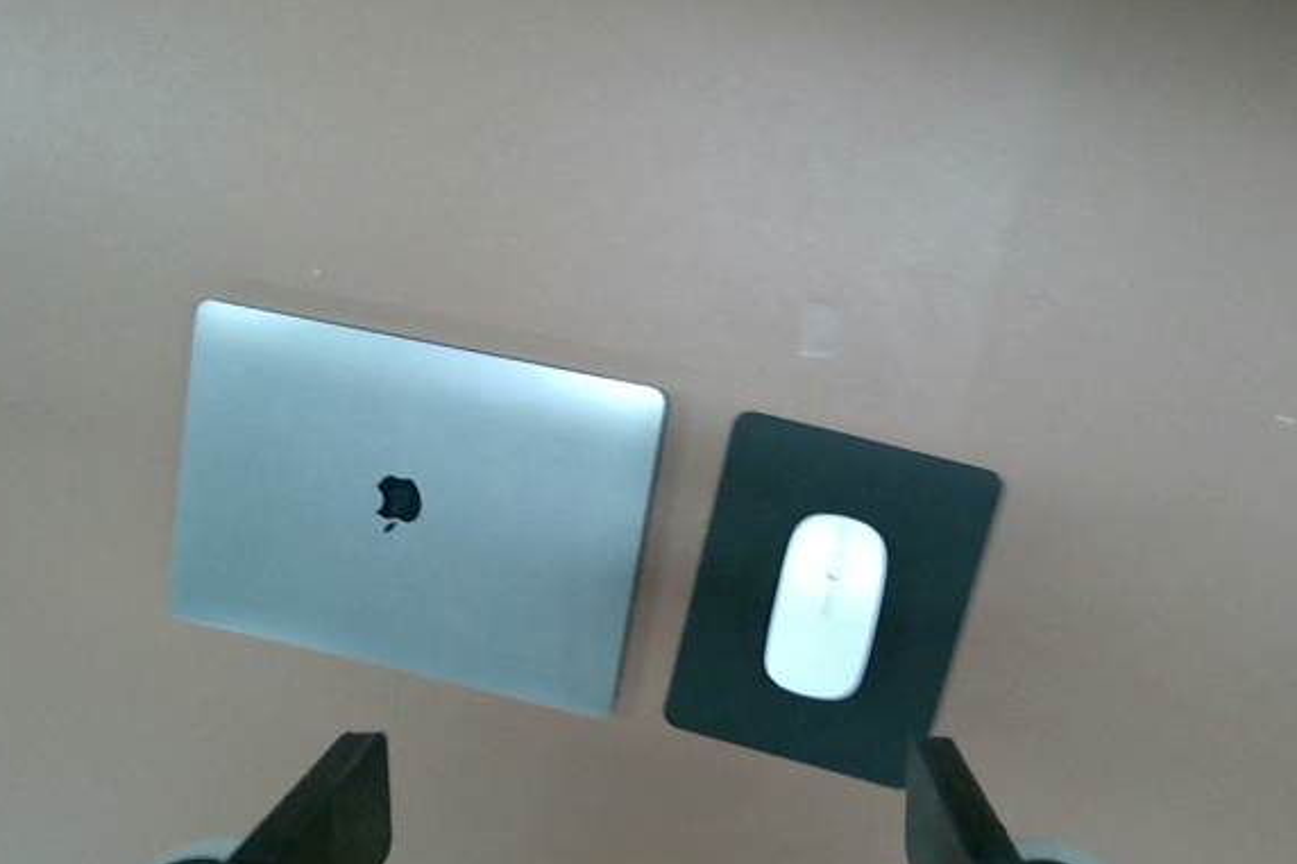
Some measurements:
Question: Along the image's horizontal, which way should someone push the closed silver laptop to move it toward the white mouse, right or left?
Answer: right

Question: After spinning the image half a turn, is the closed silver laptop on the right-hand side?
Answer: yes

